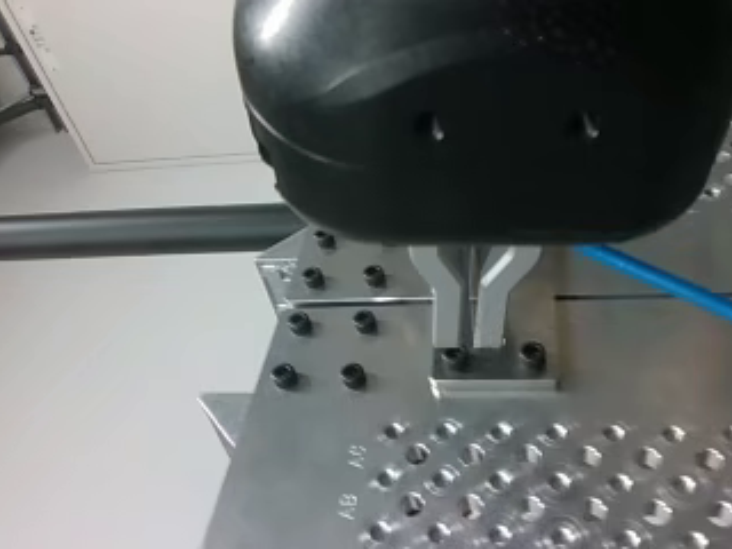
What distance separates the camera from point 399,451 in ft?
0.835

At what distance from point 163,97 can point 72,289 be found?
0.486 metres

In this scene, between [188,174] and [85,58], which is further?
[188,174]

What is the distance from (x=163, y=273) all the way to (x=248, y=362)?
0.360m

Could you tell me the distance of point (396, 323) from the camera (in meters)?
0.304

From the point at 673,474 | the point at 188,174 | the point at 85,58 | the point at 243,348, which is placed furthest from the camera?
the point at 188,174

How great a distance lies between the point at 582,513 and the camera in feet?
0.729

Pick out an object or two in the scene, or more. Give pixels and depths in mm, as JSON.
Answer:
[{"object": "small metal block", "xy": [492, 380], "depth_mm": 264}, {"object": "dark bar", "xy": [97, 232], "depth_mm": 457}]

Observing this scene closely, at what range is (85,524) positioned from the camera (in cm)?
110.6

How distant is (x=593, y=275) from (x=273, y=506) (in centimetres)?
16.6

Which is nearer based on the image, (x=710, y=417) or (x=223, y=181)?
(x=710, y=417)

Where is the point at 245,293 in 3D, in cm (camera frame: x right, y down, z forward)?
(-24.1, 4.0, 142.1)

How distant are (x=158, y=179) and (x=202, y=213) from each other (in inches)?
54.87

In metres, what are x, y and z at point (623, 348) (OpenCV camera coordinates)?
(0.102, 0.029, 0.269)

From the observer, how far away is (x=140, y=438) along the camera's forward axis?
120.2 cm

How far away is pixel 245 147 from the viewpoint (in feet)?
5.646

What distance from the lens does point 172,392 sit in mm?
1263

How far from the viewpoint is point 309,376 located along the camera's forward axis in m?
0.290
